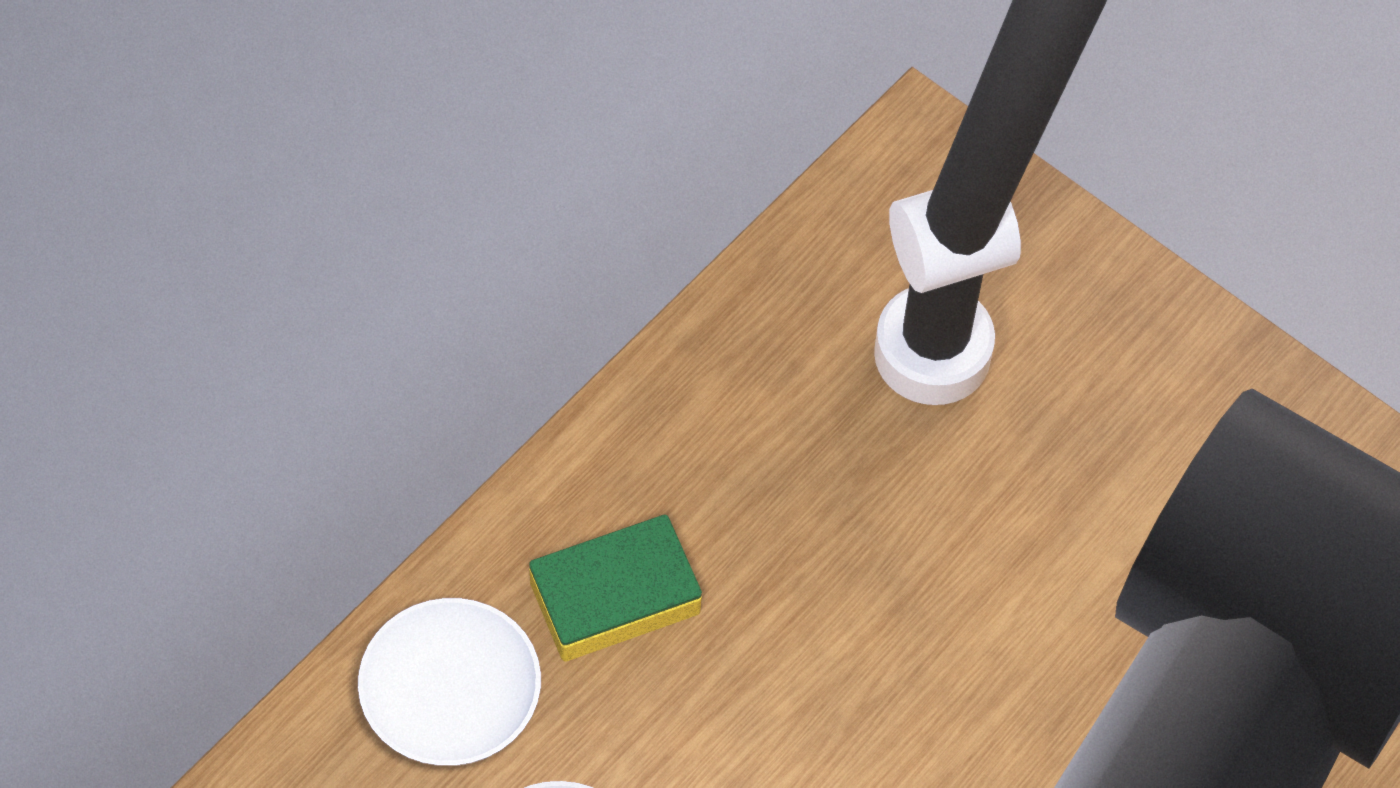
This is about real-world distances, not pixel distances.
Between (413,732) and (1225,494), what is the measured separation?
86.9 cm

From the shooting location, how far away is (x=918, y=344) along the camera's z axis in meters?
2.12

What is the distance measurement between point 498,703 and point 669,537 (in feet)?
0.50

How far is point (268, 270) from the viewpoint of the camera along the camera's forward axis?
2998 mm

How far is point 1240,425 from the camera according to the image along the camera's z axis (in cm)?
128.2

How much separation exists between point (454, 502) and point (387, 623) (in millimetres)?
852

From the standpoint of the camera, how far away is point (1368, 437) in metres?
2.15

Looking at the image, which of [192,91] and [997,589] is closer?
[997,589]

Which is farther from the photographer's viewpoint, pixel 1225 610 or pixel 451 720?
pixel 451 720

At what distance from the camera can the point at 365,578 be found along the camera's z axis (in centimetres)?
284.6

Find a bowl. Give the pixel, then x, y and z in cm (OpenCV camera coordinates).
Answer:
(449, 682), at (-16.0, 18.4, 204.4)

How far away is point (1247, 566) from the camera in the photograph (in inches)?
49.67

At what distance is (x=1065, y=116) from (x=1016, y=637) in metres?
1.13

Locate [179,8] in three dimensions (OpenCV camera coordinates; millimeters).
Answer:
(-510, -377, 3140)

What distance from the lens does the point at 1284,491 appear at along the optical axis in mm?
1267

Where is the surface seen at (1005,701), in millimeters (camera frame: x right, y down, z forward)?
(196, 197, 2053)

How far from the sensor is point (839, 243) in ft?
7.27

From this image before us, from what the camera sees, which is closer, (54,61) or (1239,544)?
(1239,544)
